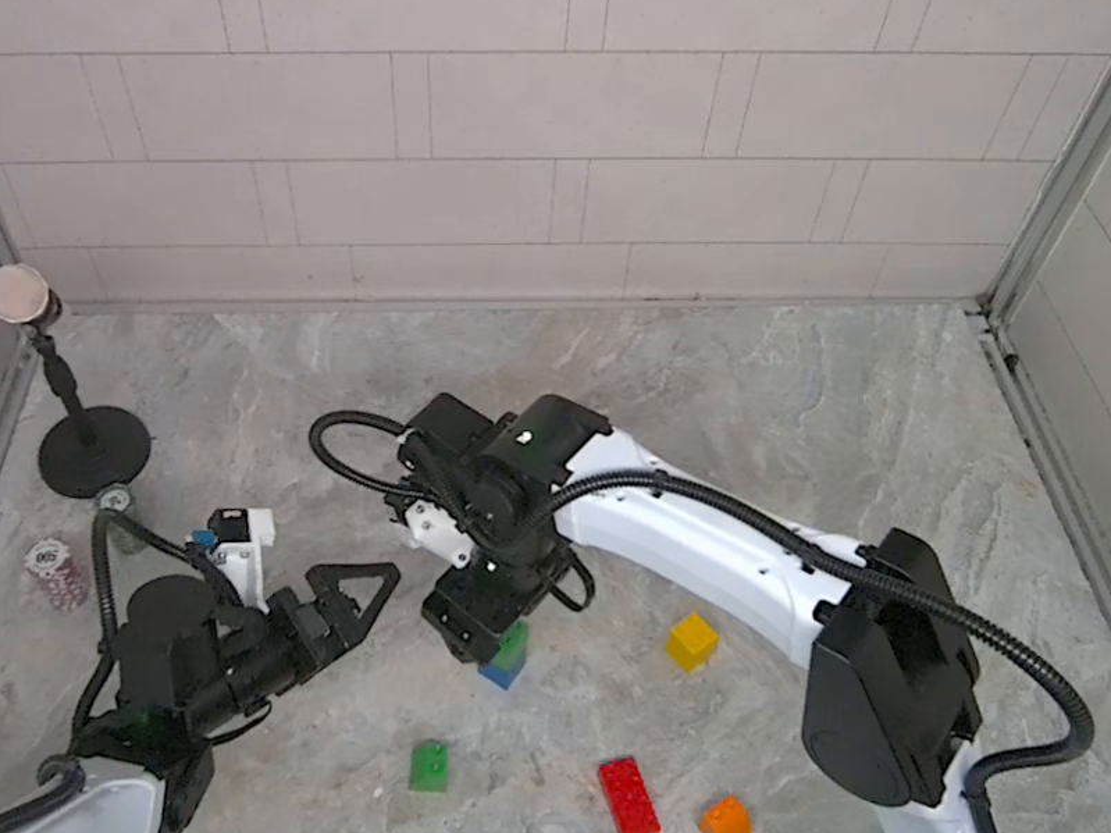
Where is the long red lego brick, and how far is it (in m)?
(625, 785), 0.842 m
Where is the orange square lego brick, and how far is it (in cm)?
(729, 825), 82.2 cm
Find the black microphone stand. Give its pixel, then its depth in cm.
(100, 452), 106.0 cm
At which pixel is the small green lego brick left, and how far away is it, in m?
(428, 768), 0.846 m
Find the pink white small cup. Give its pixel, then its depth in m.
(67, 590), 0.934 m
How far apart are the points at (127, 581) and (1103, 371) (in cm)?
101.2
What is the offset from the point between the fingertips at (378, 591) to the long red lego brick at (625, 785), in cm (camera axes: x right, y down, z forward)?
20.1, 16.1, 0.9
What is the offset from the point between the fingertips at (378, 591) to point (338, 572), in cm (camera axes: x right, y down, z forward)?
-2.3, -2.9, -7.5
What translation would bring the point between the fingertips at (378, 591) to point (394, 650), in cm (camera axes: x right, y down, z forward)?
0.4, 7.4, 10.4
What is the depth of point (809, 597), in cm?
52.9
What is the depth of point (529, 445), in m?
0.64
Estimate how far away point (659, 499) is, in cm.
58.9
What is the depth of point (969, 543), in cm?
100.8
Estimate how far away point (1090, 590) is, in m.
0.98
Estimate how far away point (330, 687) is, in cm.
91.1
